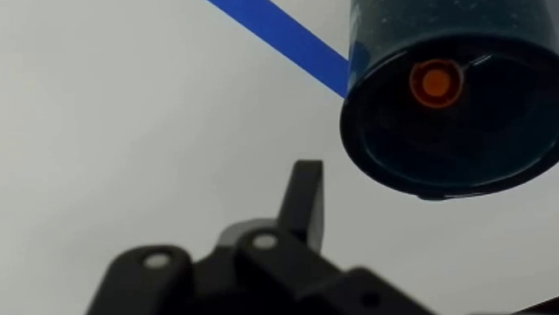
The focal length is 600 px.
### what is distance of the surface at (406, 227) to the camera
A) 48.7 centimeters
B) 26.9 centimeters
A) 48.7 centimeters

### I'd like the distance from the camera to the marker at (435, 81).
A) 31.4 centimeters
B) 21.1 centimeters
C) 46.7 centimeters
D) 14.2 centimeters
B) 21.1 centimeters

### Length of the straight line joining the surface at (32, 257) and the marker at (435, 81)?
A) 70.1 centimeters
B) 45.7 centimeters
B) 45.7 centimeters

